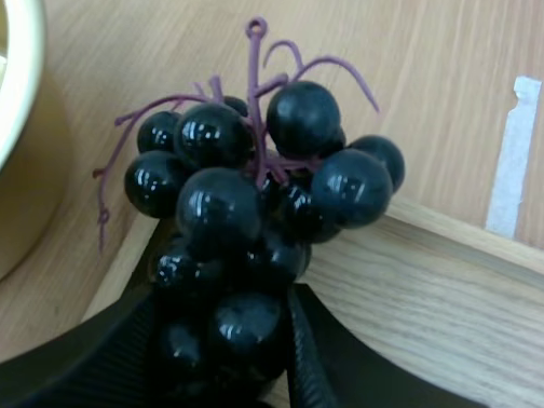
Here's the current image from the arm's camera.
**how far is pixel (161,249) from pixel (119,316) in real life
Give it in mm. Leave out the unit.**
23

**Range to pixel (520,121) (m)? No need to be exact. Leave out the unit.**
0.19

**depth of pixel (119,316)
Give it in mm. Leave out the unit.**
94

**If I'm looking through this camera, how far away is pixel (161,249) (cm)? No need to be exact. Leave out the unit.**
11

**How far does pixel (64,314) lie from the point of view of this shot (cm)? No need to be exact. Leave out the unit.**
16

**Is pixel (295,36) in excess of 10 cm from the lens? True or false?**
True.

